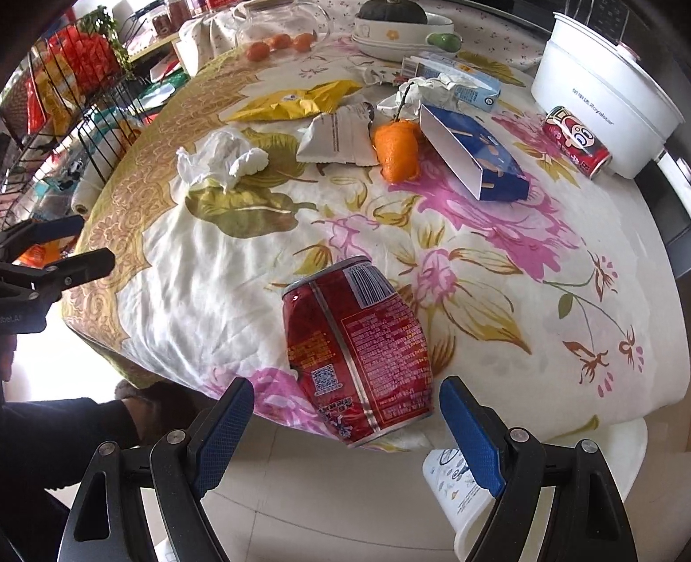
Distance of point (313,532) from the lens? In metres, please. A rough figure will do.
0.32

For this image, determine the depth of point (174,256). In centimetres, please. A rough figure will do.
18

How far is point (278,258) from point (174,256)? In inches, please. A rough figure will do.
3

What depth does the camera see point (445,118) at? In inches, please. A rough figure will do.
7

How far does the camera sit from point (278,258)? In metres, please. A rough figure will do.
0.18

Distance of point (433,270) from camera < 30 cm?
yep

